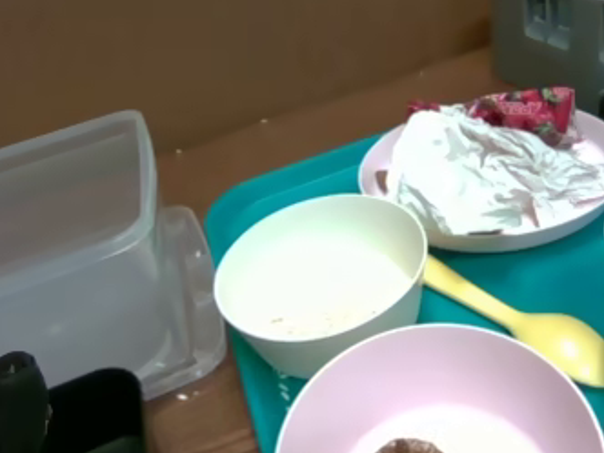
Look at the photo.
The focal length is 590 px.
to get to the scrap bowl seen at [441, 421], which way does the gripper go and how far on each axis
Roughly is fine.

Right: 5 centimetres, down: 14 centimetres, forward: 12 centimetres.

